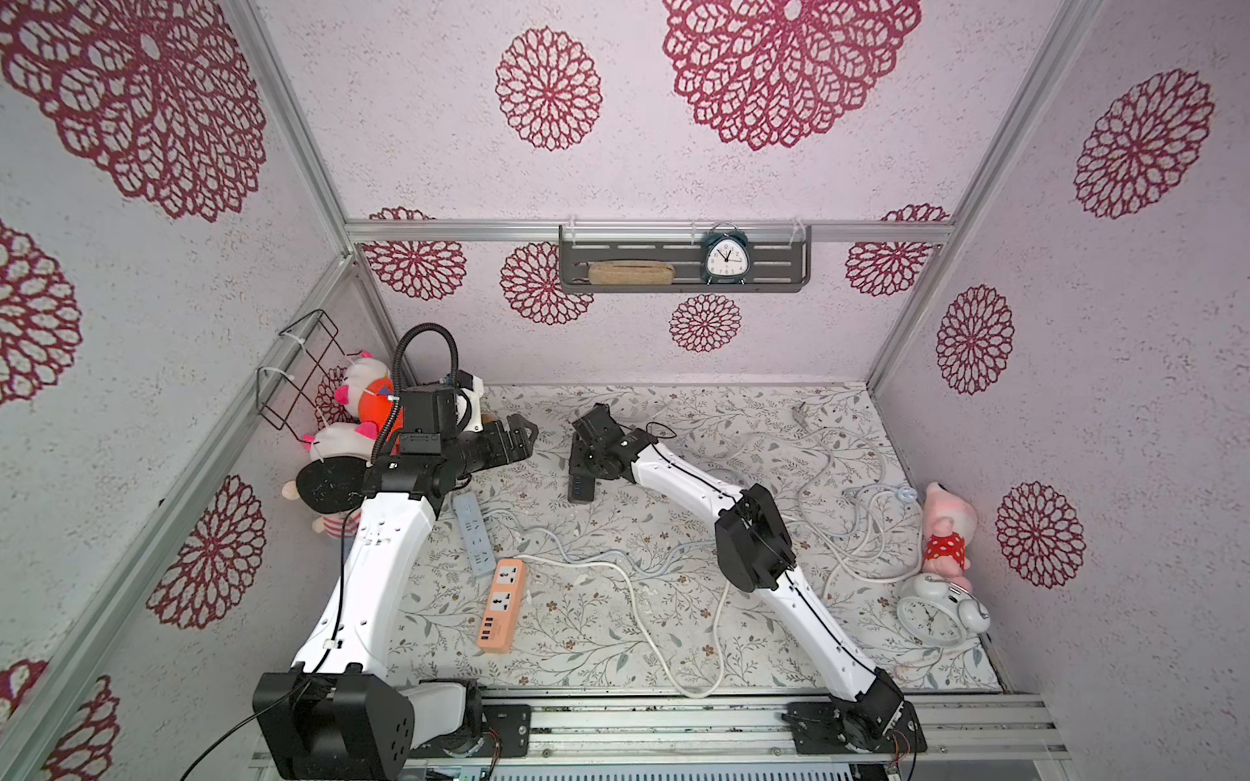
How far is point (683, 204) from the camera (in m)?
0.93
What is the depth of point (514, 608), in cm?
84.9
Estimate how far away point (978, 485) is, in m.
0.92
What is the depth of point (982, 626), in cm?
74.5
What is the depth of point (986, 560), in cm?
90.6
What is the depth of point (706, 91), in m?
0.79
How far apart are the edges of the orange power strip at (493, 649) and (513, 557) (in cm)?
15.8
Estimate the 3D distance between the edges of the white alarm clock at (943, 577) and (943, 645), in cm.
13.1
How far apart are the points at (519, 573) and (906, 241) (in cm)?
101.4
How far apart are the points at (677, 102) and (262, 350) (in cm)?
77.4
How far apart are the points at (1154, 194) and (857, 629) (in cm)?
74.6
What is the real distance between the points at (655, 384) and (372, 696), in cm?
98.0
